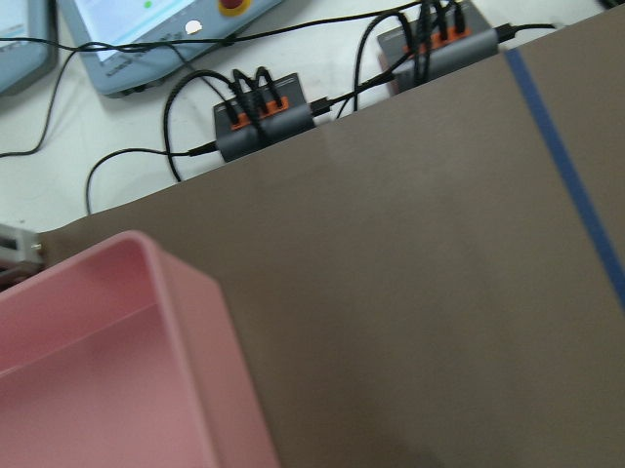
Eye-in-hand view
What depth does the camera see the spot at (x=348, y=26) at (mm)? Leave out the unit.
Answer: 466
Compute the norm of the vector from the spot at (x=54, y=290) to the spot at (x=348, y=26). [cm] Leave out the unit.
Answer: 37.4
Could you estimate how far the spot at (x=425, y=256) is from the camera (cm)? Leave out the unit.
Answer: 29.5
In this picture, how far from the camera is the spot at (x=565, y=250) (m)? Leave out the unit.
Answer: 0.279
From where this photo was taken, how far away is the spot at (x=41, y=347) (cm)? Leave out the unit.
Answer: 31.4
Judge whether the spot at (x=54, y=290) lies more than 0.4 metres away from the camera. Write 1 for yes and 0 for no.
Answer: 0
